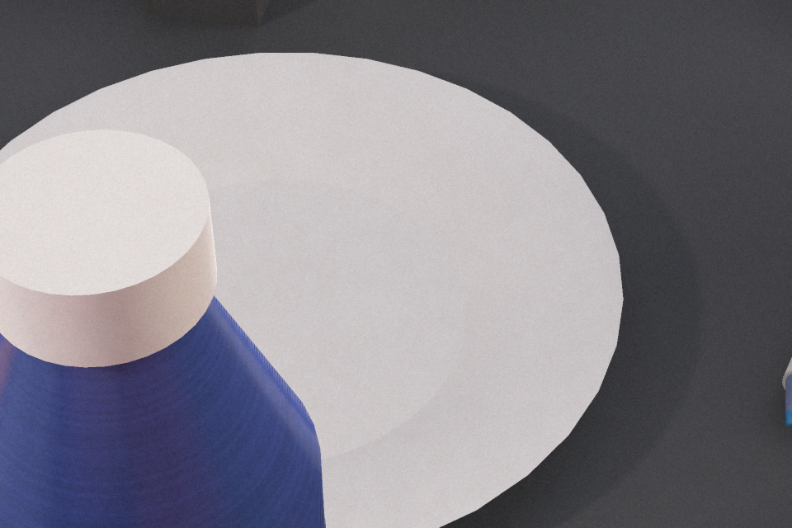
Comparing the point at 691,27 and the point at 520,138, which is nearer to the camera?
the point at 520,138

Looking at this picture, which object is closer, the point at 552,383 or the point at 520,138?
the point at 552,383

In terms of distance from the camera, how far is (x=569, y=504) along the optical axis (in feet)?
1.379

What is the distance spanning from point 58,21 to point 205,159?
0.083m

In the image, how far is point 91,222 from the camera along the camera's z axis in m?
0.236

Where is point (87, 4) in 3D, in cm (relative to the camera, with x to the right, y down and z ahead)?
(-9.0, -7.5, 54.9)

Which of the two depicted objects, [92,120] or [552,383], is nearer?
[552,383]

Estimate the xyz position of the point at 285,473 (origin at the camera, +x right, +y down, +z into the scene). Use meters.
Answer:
(-0.015, 0.029, 0.264)

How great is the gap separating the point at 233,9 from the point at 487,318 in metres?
0.139

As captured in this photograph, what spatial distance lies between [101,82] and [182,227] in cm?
29.8

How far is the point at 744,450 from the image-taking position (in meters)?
0.431

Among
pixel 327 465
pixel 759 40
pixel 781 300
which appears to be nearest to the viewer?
pixel 327 465

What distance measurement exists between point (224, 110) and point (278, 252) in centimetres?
4.8

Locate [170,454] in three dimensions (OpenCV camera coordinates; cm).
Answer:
(-3.0, 2.5, 24.8)

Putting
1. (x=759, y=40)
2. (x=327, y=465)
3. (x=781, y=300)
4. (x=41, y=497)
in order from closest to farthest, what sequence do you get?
(x=41, y=497) → (x=327, y=465) → (x=781, y=300) → (x=759, y=40)

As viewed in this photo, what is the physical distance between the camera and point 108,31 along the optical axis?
0.540m

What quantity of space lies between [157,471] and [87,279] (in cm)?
3.2

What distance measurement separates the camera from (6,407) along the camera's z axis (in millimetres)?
250

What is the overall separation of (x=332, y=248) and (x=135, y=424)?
22.9cm

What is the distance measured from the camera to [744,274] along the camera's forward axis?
0.470 m

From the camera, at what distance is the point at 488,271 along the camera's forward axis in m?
0.461

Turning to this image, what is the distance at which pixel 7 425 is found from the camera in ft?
0.821

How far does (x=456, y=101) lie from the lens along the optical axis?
49.2 cm
